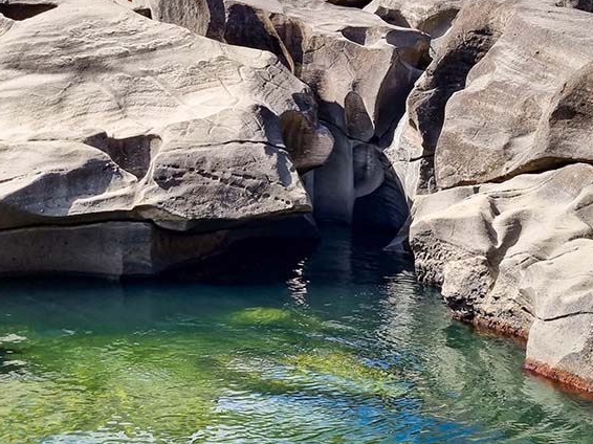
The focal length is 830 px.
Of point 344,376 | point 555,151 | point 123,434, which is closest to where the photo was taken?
point 123,434

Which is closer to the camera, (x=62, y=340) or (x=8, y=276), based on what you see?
(x=62, y=340)

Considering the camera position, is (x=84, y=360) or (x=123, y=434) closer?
(x=123, y=434)

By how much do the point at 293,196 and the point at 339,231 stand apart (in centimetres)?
513

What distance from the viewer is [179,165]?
10.8 m

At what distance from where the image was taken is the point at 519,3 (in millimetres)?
12829

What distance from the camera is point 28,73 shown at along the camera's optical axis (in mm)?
11935

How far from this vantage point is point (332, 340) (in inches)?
362

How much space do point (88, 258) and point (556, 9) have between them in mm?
7843

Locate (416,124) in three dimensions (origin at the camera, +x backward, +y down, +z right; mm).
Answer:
(-13536, -1600, 1954)

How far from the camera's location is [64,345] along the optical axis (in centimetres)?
878

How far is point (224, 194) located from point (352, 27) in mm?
6825

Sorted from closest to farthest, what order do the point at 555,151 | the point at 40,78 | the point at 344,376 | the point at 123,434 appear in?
the point at 123,434 → the point at 344,376 → the point at 555,151 → the point at 40,78

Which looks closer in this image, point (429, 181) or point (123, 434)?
point (123, 434)

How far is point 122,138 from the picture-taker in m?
11.2

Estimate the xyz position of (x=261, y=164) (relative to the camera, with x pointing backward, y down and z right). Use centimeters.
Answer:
(-1091, -75, -46)

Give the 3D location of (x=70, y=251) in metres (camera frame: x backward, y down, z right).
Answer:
(-11.27, 0.40, -3.07)

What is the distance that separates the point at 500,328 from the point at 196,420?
4099 mm

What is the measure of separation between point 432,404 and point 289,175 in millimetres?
4496

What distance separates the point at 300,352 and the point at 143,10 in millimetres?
8972

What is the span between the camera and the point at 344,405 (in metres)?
7.26

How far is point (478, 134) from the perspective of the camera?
1137 centimetres

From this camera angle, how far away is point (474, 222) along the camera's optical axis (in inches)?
393
